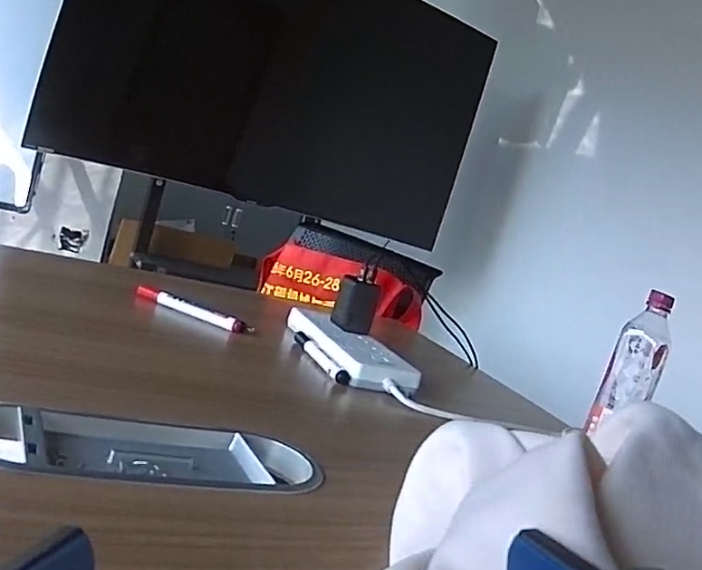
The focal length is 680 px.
Question: what is distance of the white power strip to the camera
A rough figure will do.
Answer: 3 feet

Question: If you measured straight from pixel (551,133) to pixel (469,374) with a ruler, what would you get? A rough figure will do.
Answer: 6 feet

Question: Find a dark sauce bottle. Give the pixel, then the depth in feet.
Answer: There isn't a dark sauce bottle in this view.

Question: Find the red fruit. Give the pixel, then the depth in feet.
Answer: I can't find the red fruit in this picture.

Question: From the camera, how far is the red marker? A rough figure will do.
Answer: 3 feet

